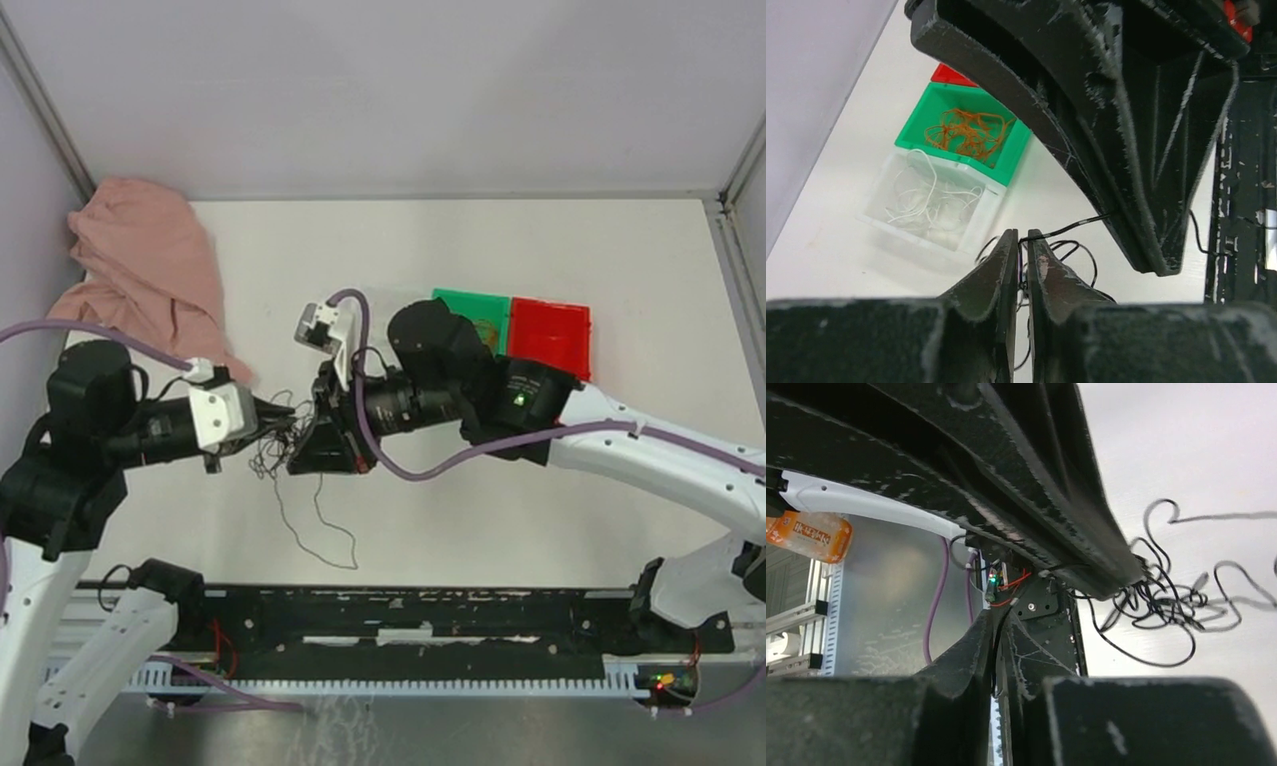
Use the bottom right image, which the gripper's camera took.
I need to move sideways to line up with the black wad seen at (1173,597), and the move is 0.197 m to the right.
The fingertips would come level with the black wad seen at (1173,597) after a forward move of 0.143 m.
